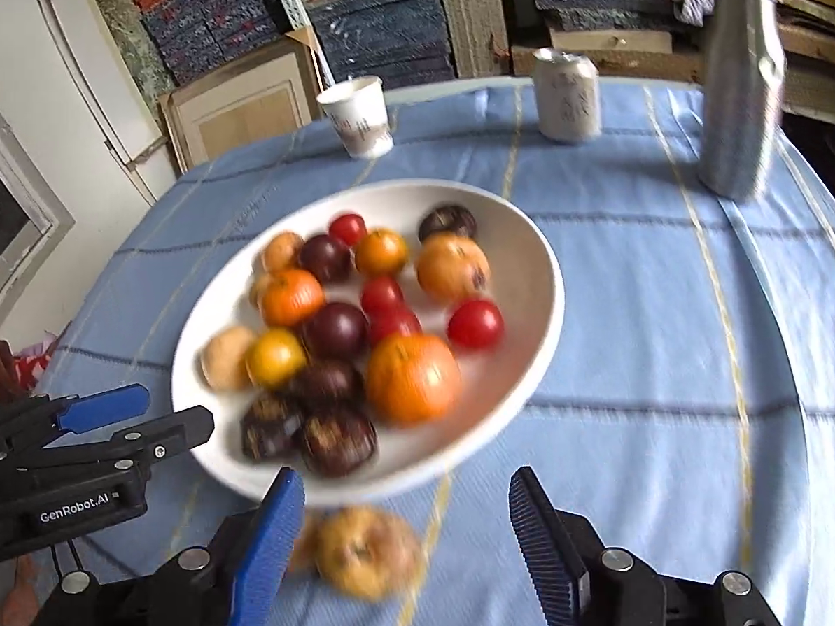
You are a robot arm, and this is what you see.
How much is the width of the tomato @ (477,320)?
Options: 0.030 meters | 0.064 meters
0.030 meters
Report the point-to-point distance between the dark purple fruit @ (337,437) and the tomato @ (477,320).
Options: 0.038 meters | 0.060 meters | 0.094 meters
0.094 meters
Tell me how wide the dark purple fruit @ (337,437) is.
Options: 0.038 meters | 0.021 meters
0.038 meters
